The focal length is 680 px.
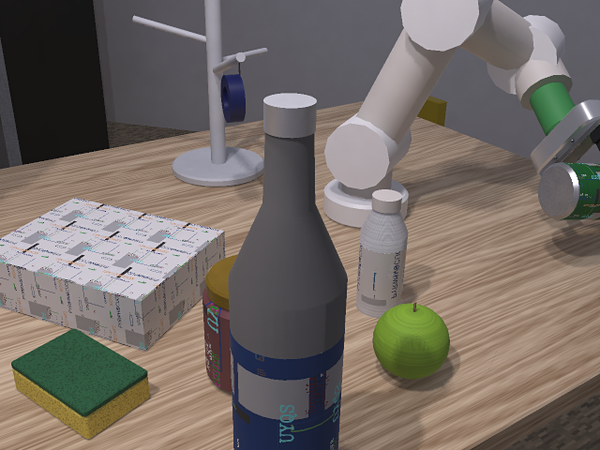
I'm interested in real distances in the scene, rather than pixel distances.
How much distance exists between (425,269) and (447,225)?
0.427 feet

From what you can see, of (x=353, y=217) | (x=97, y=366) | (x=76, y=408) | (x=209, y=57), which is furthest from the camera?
(x=209, y=57)

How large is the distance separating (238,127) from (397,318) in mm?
744

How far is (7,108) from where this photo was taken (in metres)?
2.273

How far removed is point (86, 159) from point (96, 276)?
1.618 ft

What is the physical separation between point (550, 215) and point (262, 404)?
494 millimetres

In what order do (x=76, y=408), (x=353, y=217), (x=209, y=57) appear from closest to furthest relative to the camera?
1. (x=76, y=408)
2. (x=353, y=217)
3. (x=209, y=57)

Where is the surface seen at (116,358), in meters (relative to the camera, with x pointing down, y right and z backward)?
(0.119, -0.163, -0.606)

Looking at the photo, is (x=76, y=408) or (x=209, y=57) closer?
(x=76, y=408)

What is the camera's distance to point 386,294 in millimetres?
712

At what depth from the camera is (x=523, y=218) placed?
3.112ft

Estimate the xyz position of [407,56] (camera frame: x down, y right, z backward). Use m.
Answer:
(-0.200, 0.128, -0.812)

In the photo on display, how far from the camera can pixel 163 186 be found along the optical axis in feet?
3.374

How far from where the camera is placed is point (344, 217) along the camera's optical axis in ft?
2.983

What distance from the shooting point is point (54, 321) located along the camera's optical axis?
701 millimetres

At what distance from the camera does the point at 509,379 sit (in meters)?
0.638

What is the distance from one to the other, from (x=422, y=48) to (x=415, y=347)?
375mm

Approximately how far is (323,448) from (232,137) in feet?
2.755

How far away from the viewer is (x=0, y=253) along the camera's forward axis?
2.340 ft

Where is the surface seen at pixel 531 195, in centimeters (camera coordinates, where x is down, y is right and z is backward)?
(-4.4, 34.6, -102.2)

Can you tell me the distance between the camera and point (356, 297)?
2.425 ft

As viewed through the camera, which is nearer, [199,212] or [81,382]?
[81,382]
